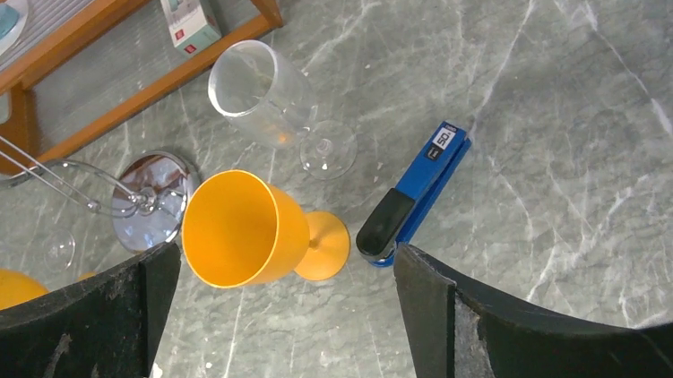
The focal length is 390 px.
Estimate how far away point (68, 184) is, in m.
0.602
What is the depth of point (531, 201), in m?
0.345
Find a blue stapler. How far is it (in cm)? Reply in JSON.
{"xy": [395, 219], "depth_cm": 33.5}
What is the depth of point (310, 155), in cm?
44.4
